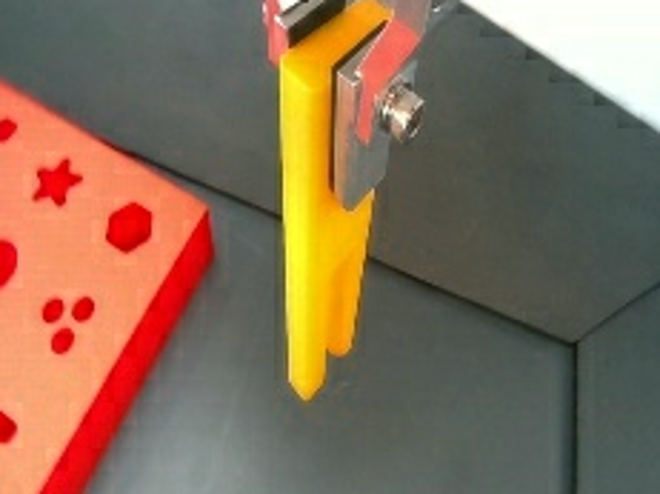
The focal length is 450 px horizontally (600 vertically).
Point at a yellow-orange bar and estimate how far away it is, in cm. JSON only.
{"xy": [327, 244], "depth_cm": 17.4}
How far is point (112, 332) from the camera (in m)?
0.30
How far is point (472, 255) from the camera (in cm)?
37.0
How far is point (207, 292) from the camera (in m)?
0.37
